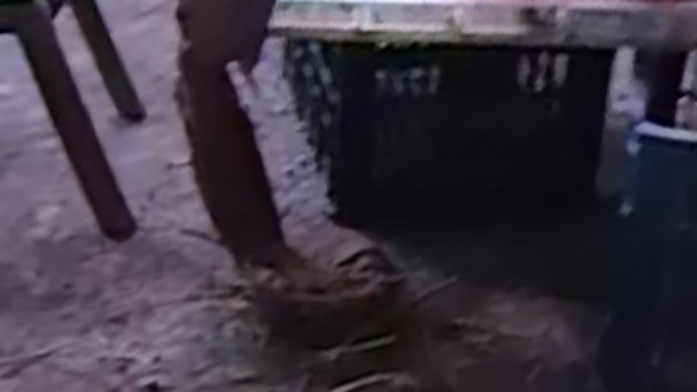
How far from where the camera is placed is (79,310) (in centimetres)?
127.9

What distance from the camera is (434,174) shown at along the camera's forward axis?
4.535 feet

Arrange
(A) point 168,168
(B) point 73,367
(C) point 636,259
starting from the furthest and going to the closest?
(A) point 168,168, (B) point 73,367, (C) point 636,259

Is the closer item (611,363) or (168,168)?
(611,363)

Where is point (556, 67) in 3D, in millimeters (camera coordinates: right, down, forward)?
(204, -126, 1293)

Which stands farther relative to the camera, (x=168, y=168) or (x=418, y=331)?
(x=168, y=168)

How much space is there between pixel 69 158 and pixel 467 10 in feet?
2.359

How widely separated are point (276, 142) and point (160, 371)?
43.2cm

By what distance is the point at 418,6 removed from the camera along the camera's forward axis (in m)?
1.087

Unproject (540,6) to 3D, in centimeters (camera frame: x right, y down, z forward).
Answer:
(16.3, -16.0, 111.7)

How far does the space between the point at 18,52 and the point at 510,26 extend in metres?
0.581

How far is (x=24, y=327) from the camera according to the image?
1.224 m

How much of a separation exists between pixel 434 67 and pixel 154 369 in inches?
17.16

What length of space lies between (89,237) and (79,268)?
0.069 meters

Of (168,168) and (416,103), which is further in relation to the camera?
(168,168)

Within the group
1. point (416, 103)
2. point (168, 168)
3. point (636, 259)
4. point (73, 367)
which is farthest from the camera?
point (168, 168)

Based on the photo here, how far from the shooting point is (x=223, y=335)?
121.0 cm

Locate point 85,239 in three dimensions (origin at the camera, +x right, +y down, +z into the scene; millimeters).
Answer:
(-286, 47, 1397)

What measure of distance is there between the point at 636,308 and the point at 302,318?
11.80 inches

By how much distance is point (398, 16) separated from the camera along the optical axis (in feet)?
3.571

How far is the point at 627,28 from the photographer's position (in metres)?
1.126

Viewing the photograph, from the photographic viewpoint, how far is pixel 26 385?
1153 millimetres

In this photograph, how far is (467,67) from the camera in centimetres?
133.2
